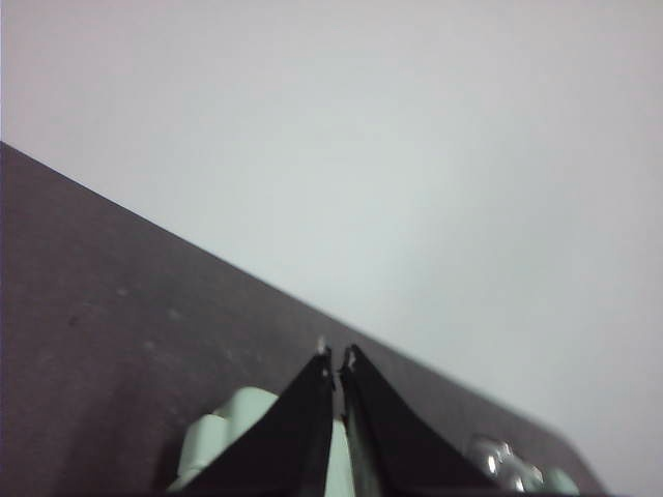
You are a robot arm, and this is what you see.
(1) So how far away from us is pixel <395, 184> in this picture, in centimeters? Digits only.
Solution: 74.9
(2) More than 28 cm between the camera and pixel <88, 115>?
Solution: yep
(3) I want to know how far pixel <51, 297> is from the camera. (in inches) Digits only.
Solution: 18.3
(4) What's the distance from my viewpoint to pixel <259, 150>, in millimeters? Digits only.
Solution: 688
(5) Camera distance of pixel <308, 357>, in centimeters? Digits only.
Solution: 67.6
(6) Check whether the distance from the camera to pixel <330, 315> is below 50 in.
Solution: yep
